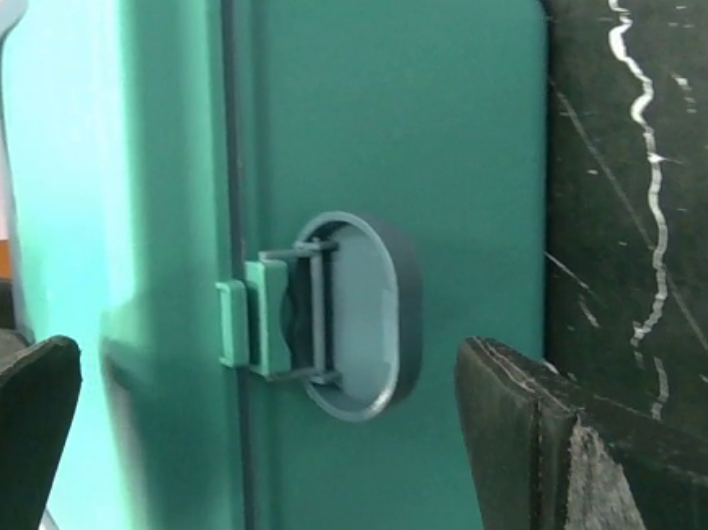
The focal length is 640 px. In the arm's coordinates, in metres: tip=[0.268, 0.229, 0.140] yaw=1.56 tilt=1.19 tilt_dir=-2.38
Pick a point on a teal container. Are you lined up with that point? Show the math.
Teal container: at (276, 114)
Where the gripper would land if lowered straight down: (266, 349)
Gap right in the image: about -0.010 m
Gap up in the image: about 0.054 m
Image right, in the arm's axes = (cos(yaw), sin(yaw)) = (cos(1.56), sin(1.56)) = (0.011, 1.000)
Image up, in the arm's axes = (-sin(yaw), cos(yaw)) = (-1.000, 0.011)
Move = gap right * image right + gap up * image up = -0.010 * (0.011, 1.000) + 0.054 * (-1.000, 0.011) = (-0.054, -0.009) m
New position = tip + move = (0.268, 0.229) + (-0.054, -0.009) = (0.214, 0.220) m
Distance to move = sqrt((-0.054)^2 + (-0.009)^2) = 0.055 m
Lined up (within 0.02 m)? 0.055 >= 0.02, so no
